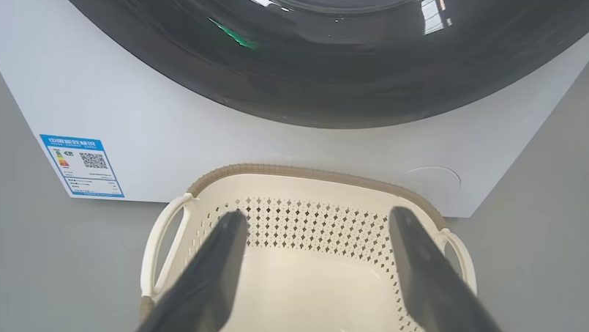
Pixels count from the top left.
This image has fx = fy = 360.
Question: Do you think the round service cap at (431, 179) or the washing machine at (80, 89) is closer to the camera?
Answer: the washing machine

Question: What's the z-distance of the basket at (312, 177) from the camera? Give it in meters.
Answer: 0.410 meters

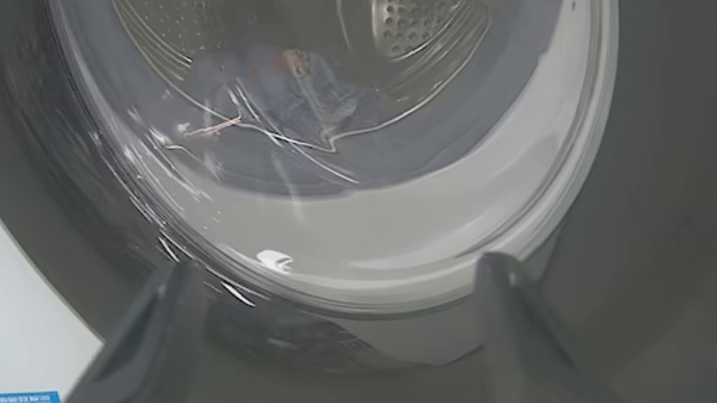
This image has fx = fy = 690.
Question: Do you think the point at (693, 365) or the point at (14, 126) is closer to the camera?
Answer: the point at (693, 365)

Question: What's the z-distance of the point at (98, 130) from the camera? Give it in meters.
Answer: 0.411 meters

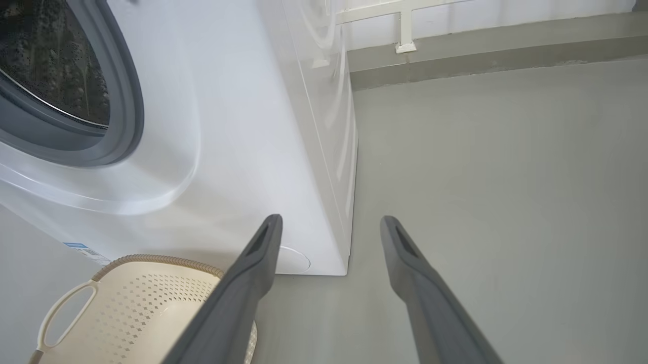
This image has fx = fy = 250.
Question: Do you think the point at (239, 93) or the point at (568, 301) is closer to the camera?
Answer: the point at (239, 93)

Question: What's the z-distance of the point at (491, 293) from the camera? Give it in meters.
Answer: 0.359 meters

